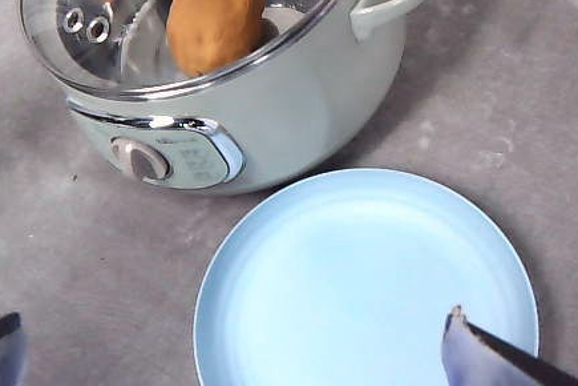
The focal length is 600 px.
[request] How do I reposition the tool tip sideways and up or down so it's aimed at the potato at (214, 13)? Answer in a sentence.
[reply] Move 1.4cm left and 5.2cm up.
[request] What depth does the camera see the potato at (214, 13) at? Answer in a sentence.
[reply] I'd estimate 39.3cm.
